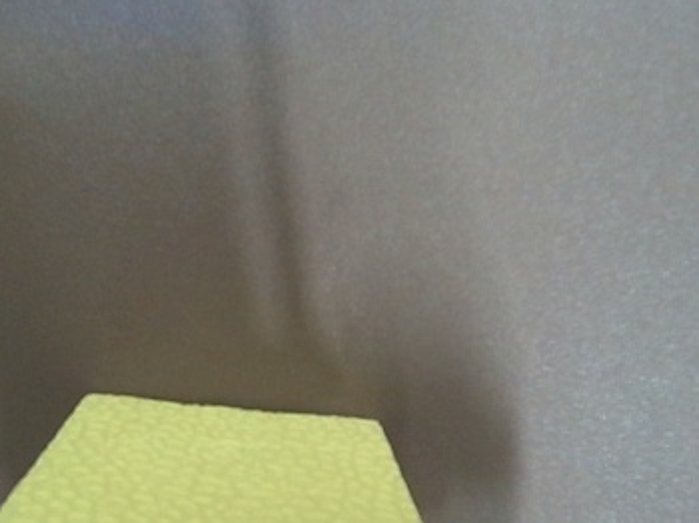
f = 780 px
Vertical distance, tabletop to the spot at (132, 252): 0 mm
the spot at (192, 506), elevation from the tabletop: 47 mm
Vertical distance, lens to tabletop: 148 mm
